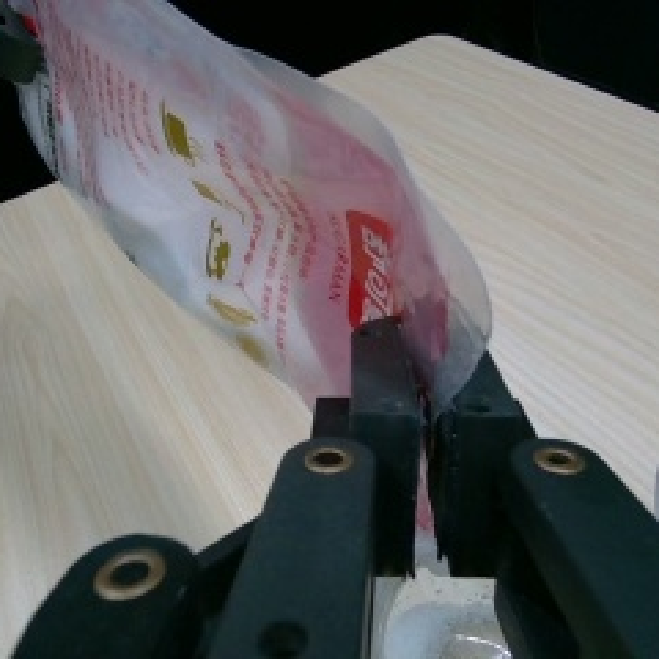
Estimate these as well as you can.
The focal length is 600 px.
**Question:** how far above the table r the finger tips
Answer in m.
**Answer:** The tips are 0.181 m up.

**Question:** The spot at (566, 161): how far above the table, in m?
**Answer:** Its height is 0.000 m.

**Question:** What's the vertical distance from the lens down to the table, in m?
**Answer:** It's 0.268 m up.

